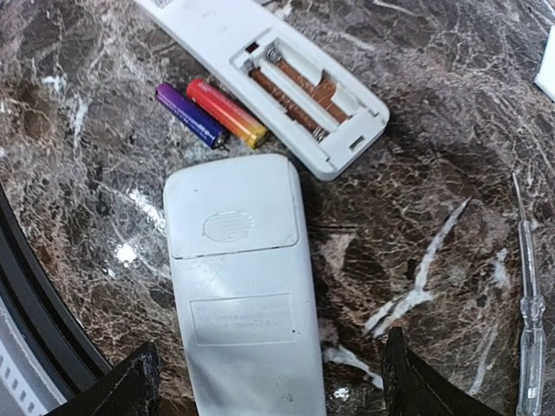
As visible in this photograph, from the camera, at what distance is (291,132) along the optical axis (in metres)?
0.102

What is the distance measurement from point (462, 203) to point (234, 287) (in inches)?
3.94

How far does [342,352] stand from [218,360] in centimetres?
5.1

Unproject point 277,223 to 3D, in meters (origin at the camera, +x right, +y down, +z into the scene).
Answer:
(0.003, 0.005, 0.103)

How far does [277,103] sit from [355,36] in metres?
0.059

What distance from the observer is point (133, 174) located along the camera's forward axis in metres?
0.133

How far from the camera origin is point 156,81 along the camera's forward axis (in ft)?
0.444

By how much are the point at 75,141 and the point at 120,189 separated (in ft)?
0.156

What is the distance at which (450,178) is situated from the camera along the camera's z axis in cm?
11.0

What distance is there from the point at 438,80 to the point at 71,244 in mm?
204

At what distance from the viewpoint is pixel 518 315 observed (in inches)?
3.92

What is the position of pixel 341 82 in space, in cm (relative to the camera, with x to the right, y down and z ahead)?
(2.7, -4.7, 10.2)

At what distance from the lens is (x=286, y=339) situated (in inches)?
3.93

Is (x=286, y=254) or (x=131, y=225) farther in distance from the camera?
(x=131, y=225)

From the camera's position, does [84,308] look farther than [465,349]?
Yes

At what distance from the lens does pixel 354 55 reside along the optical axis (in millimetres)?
121

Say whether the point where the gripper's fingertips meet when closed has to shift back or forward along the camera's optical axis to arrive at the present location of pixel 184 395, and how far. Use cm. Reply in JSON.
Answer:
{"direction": "forward", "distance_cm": 2.8}

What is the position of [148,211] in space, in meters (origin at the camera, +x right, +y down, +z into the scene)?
(-0.056, 0.001, 0.130)

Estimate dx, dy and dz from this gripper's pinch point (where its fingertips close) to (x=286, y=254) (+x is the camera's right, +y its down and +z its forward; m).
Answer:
(0.006, -0.036, 0.008)

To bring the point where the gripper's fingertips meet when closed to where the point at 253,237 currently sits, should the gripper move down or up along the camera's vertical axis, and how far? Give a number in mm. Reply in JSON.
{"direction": "up", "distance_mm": 42}

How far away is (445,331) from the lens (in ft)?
0.347

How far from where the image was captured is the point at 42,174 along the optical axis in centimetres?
14.4

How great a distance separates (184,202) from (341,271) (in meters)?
0.067

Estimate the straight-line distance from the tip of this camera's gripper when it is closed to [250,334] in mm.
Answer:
12
